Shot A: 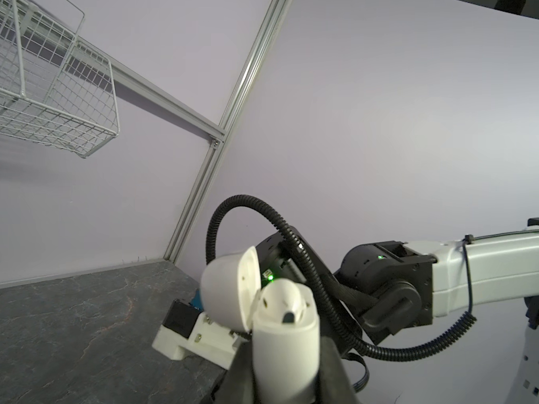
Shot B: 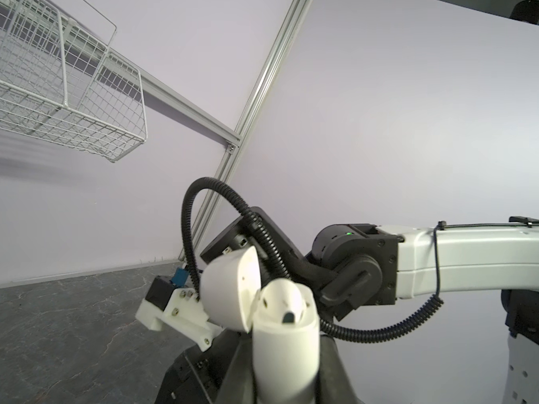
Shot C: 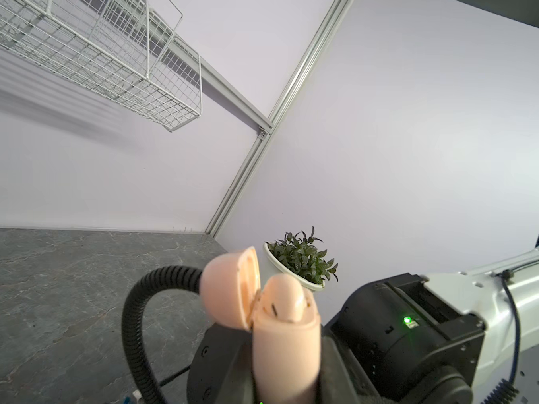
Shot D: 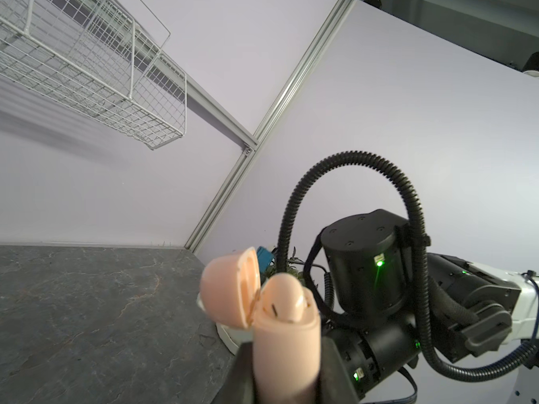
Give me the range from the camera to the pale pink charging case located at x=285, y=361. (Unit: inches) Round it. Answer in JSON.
{"answer_in": 3}

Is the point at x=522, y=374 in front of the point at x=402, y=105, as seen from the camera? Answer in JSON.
{"answer": true}

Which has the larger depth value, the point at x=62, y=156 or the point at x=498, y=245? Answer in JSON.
{"answer": "point at x=498, y=245"}

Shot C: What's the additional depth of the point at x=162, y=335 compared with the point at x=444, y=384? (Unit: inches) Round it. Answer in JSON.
{"answer_in": 11}

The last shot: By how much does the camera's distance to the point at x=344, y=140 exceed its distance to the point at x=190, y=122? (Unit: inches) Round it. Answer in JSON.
{"answer_in": 6}

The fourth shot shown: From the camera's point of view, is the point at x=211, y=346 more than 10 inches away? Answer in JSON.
{"answer": true}

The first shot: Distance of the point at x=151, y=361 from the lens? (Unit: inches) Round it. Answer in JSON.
{"answer_in": 17}

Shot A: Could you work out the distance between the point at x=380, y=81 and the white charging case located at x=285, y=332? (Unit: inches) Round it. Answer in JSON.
{"answer_in": 30}

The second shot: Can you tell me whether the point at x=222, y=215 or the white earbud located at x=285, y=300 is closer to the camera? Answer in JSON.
{"answer": "white earbud located at x=285, y=300"}

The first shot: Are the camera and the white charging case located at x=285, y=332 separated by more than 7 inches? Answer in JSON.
{"answer": false}

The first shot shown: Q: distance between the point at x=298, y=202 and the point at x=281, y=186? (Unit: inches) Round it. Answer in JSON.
{"answer_in": 3}

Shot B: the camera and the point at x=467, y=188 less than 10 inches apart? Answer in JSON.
{"answer": false}

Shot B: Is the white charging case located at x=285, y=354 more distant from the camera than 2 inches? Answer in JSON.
{"answer": true}

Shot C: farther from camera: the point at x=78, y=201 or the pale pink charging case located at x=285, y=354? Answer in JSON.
{"answer": "point at x=78, y=201"}

